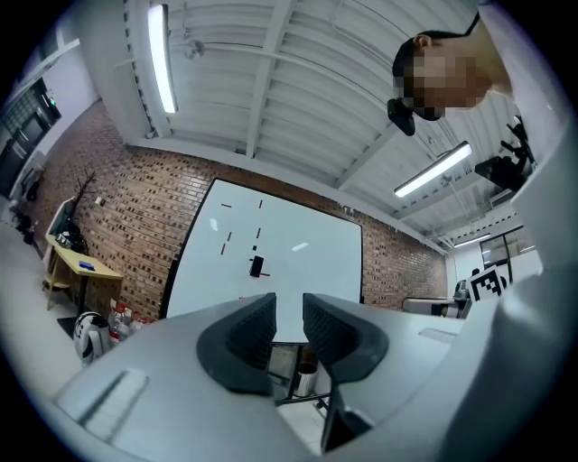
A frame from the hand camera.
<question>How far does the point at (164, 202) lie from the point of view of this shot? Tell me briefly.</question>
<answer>The estimated depth of the point at (164, 202) from the camera is 125.6 cm.</answer>
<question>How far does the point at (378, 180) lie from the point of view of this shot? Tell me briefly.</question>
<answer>The estimated depth of the point at (378, 180) from the camera is 197.8 cm.</answer>
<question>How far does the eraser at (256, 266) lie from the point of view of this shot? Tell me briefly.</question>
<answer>The estimated depth of the eraser at (256, 266) from the camera is 73.0 cm.</answer>
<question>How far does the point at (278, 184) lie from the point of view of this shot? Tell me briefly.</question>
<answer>The estimated depth of the point at (278, 184) from the camera is 181.8 cm.</answer>
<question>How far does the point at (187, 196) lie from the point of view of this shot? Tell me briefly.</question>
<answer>The estimated depth of the point at (187, 196) from the camera is 137.3 cm.</answer>
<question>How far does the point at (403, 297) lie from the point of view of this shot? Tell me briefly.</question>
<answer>The estimated depth of the point at (403, 297) from the camera is 194.1 cm.</answer>
